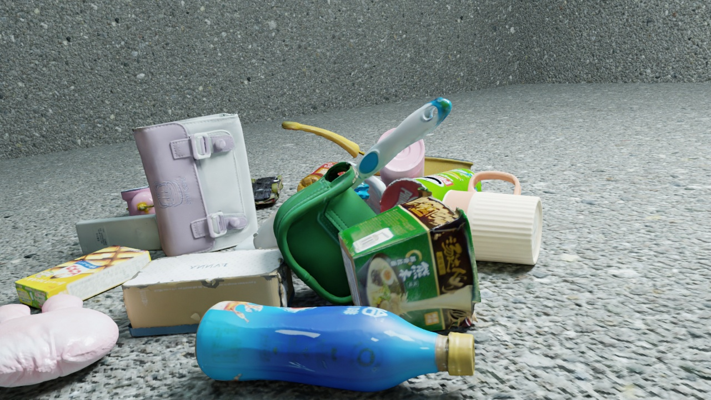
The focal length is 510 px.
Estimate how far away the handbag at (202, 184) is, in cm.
75.8
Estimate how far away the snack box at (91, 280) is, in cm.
67.4
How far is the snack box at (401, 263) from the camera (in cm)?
48.6
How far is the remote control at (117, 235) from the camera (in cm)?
80.2
